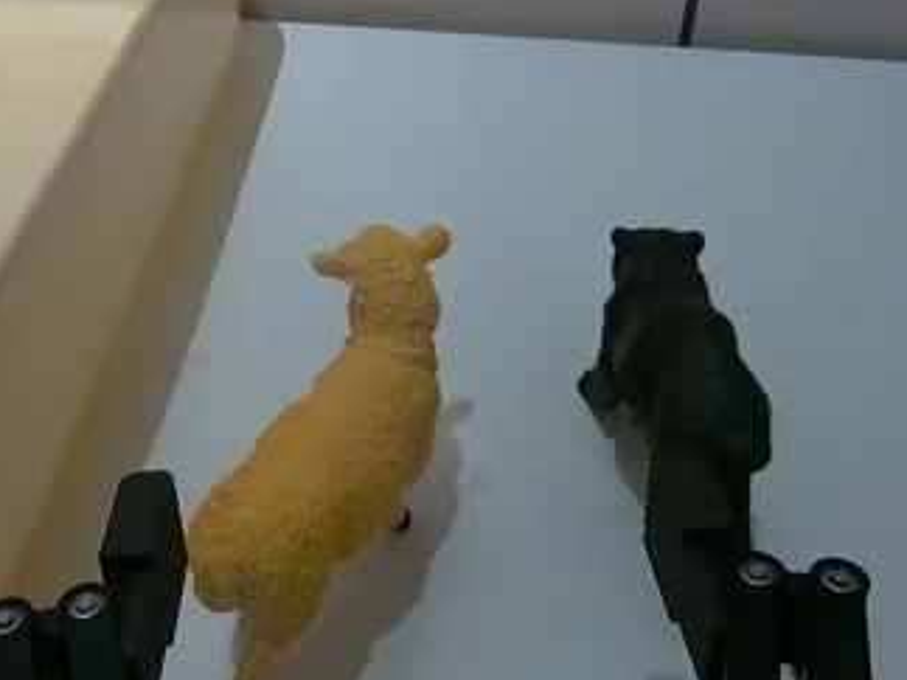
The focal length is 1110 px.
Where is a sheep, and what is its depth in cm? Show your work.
Location: (327, 465)
Edge pixels: (259, 437), (406, 507)
Apparent size = √((406 − 259)² + (507 − 437)²) = 163 px
Actual size ≈ 3.1 cm
Distance from the camera = focal length × actual size / apparent size = 1110 × 3.1 / 163 = 21.1 cm
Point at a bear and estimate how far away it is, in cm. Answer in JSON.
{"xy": [678, 369], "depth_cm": 21.8}
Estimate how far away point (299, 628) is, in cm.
19.9
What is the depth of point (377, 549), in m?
0.250
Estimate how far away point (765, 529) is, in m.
0.255
